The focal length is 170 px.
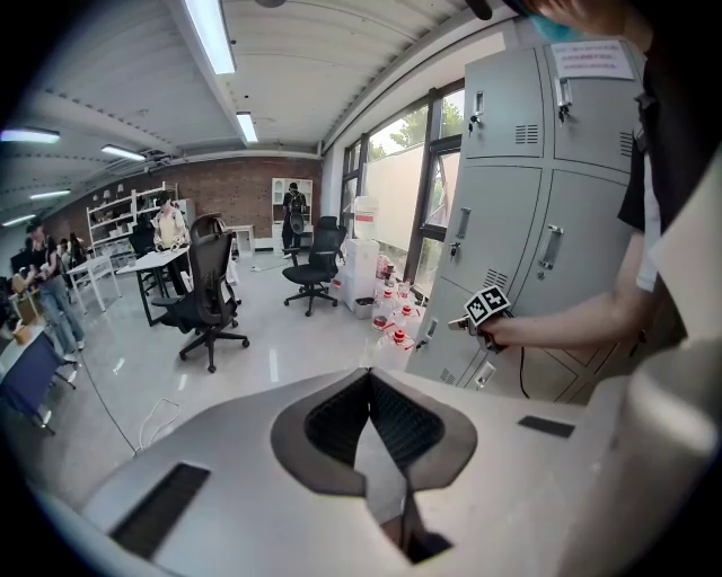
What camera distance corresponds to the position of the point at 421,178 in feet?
4.905

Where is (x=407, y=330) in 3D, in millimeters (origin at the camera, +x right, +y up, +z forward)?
(318, -324, 1213)

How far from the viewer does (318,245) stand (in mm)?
2059

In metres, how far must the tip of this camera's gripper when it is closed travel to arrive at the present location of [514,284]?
0.516

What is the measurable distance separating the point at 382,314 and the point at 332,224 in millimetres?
1241

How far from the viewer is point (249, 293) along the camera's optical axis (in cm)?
222.2

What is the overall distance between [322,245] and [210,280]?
1294mm

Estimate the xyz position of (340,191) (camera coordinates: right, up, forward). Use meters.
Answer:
(-0.544, 2.136, 3.480)

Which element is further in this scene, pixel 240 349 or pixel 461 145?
pixel 240 349

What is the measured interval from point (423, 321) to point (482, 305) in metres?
0.424

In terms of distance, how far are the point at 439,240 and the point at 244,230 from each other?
4353 mm

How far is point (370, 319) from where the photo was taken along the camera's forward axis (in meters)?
1.984

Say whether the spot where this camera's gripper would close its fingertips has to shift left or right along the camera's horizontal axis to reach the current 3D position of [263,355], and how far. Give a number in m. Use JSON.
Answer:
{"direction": "left", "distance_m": 0.899}

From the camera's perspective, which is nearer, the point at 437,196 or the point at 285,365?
the point at 285,365

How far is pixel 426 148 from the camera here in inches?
53.02

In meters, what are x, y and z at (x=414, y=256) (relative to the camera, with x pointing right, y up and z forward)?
(0.537, 0.329, 1.779)

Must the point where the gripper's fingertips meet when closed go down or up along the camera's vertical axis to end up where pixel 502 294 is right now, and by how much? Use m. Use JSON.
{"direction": "up", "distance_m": 0.034}

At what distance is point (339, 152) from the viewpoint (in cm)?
311.4

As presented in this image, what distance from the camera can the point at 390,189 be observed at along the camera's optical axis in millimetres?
2078

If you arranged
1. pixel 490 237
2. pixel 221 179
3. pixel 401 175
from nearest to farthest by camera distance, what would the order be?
pixel 490 237 → pixel 401 175 → pixel 221 179

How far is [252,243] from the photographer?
386.3cm

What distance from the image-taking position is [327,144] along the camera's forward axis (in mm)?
3198

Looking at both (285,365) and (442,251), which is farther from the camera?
(285,365)

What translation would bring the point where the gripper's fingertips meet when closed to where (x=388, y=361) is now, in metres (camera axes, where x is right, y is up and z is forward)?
(0.141, -0.408, 0.891)

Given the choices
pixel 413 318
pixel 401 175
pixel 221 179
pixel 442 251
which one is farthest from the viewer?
pixel 221 179

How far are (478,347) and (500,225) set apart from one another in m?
0.409

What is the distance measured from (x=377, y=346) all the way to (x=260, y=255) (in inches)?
162.55
